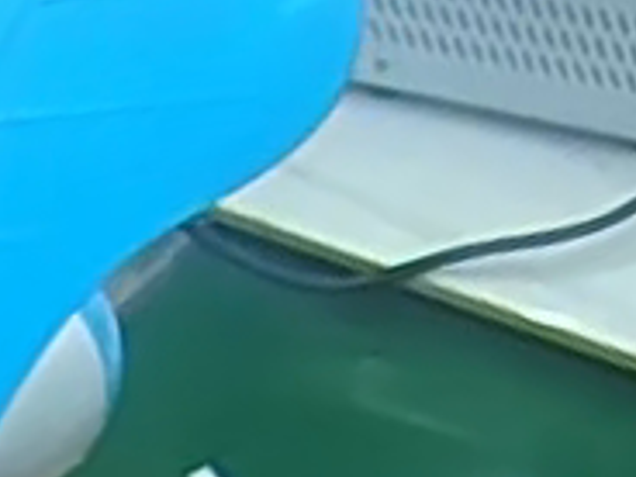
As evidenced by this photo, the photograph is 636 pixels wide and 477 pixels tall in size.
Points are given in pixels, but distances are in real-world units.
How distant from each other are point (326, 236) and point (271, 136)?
0.556m

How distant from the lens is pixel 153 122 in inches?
13.74

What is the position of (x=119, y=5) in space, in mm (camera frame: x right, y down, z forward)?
(-32, -37, 342)

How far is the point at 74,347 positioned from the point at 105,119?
121 mm

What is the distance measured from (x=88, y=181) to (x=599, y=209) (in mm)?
608

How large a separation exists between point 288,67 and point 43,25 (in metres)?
0.040

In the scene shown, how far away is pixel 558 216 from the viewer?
0.936 meters

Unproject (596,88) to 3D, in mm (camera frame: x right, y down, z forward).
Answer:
(124, -67, 950)

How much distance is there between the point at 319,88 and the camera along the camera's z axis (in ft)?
1.116

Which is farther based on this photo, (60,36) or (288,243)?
(288,243)

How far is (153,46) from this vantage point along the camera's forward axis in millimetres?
344

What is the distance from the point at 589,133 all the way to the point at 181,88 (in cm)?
63.1

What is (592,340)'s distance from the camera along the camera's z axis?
0.845m

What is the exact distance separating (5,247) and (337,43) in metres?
0.067

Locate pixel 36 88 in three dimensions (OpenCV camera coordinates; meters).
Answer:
(-0.045, -0.024, 0.347)

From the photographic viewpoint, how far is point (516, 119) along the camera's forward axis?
97.2 cm

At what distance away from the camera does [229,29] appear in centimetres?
34.0

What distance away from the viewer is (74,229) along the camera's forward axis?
1.170 ft

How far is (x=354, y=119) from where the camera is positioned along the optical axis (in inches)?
38.20
